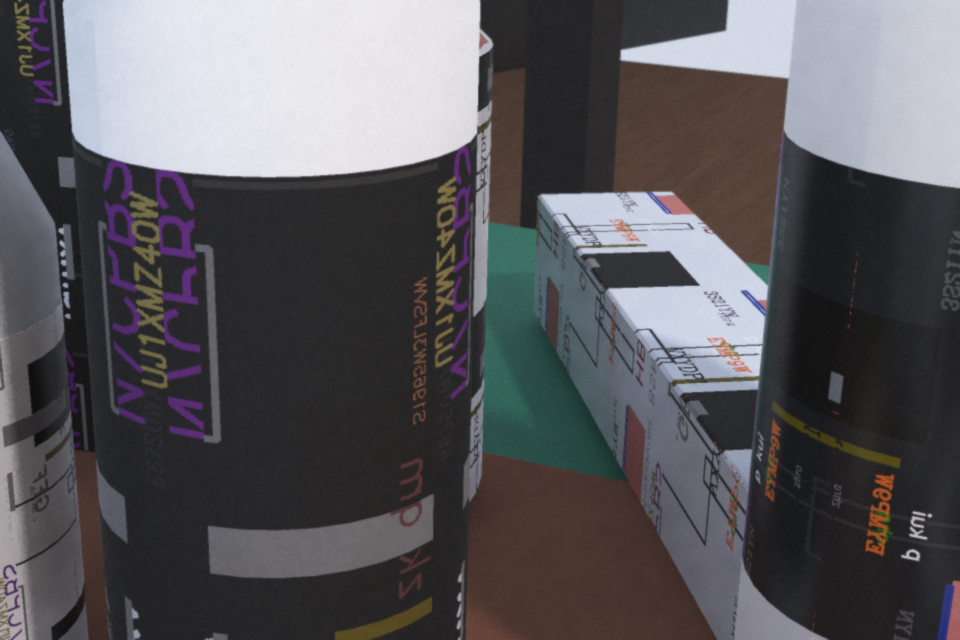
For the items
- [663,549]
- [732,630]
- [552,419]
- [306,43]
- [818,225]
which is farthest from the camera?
[552,419]

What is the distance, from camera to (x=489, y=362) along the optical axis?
17.69 inches

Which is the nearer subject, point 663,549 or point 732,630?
point 732,630

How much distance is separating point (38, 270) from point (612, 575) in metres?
0.144

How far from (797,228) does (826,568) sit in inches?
2.08

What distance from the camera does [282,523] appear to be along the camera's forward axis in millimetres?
222

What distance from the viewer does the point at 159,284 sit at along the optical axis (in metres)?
0.212

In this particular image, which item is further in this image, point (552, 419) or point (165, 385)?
point (552, 419)

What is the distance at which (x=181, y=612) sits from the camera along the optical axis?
0.231 metres

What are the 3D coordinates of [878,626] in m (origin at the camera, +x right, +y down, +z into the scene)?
(0.061, 0.047, 0.229)

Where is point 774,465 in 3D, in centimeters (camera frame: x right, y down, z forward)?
(4.7, 2.3, 23.9)

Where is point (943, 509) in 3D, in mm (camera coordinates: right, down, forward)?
(68, 28, 219)

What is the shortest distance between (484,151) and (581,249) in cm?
10.0

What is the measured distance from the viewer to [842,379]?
0.221 metres

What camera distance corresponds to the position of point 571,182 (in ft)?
6.133

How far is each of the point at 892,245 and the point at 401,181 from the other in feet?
0.228

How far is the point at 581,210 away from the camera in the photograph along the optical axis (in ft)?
1.488

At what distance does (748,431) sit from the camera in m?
0.307

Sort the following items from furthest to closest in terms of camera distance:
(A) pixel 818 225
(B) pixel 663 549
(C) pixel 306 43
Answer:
(B) pixel 663 549 > (A) pixel 818 225 > (C) pixel 306 43

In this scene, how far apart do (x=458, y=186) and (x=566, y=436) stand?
0.618 ft

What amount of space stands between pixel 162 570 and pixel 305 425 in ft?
0.116

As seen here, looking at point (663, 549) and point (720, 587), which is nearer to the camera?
point (720, 587)

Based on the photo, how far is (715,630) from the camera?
0.306 m
